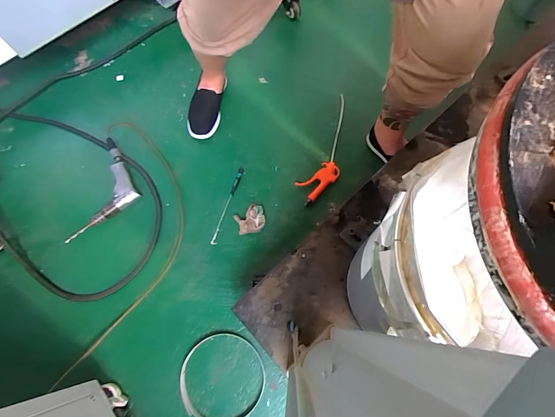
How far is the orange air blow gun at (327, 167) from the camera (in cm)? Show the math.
Opposite edges: (343, 95), (297, 186)
Actual size: about 31.5 cm
Size in pixels = sqrt((343 - 297)^2 + (186 - 95)^2) = 102 px
Focal length: about 320 px
Distance = focal length * actual size / size in pixels = 320 * 31.5 / 102 = 98.8 cm
